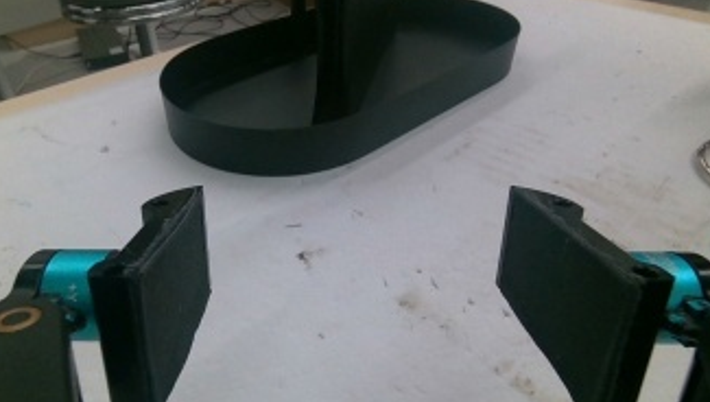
### From the camera's viewpoint, is pixel [601, 79] closer in than pixel [359, 186]?
A: Yes
B: No
B

### From the camera's viewpoint, is pixel [90, 226] closer in than pixel [562, 287]?
A: No
B: Yes
A

### From the camera's viewpoint, is pixel [300, 304] closer in than pixel [564, 108]?
A: Yes
B: No
A

### Now find how far pixel [475, 73] is from pixel [564, 108].
A: 66 millimeters
B: 38 millimeters
C: 113 millimeters
A

### Check whether the distance from the camera to pixel [475, 73] is below 820 millimeters.
A: Yes
B: No
A

### What is the true 3D distance from pixel [562, 287] to pixel [359, 186]?
A: 174 millimeters
B: 38 millimeters
C: 17 millimeters
D: 81 millimeters
A

